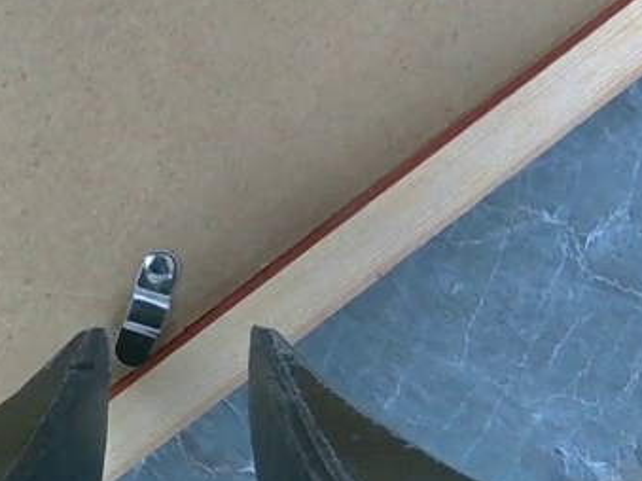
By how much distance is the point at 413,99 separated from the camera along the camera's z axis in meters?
0.171

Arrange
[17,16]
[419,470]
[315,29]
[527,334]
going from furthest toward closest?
[527,334], [315,29], [17,16], [419,470]

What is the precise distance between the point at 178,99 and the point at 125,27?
0.054 ft

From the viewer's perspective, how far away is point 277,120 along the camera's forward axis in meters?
0.161

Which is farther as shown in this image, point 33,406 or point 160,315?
point 160,315

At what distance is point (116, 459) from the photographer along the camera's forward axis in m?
0.157

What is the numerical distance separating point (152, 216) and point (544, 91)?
0.082m

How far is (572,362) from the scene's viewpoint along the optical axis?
8.42 inches

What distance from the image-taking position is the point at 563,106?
0.576ft

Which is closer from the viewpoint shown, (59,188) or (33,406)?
(33,406)

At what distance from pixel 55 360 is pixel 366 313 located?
8.8cm

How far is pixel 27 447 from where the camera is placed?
85 mm

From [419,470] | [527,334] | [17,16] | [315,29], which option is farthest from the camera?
[527,334]

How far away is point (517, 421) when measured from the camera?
0.212 metres

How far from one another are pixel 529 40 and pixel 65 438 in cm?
12.9

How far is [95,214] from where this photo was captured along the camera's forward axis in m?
0.152

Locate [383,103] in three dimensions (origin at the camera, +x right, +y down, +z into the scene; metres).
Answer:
(0.012, -0.027, 0.169)

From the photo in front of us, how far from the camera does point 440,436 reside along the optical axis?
8.07 inches

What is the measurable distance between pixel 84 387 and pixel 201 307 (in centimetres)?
5.4

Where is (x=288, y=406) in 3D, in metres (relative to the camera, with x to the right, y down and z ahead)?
(-0.004, 0.021, 0.103)

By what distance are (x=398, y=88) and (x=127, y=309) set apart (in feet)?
0.230

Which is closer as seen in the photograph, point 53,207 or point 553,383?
point 53,207

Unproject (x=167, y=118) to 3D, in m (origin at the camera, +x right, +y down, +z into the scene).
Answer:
(-0.029, -0.023, 0.153)
